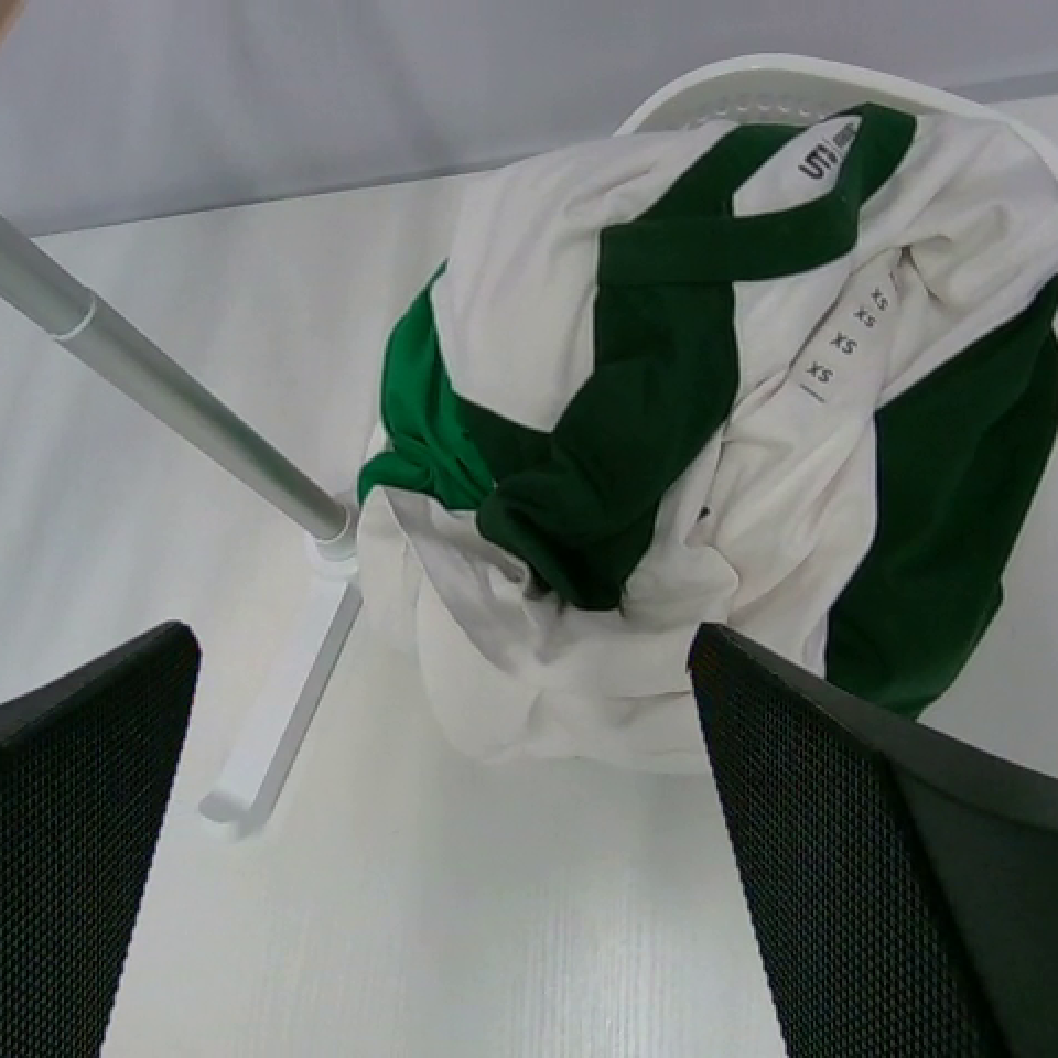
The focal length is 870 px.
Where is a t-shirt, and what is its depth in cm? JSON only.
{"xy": [708, 419], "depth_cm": 33.9}
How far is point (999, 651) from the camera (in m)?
0.412
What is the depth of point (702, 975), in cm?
39.9
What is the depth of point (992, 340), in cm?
33.0
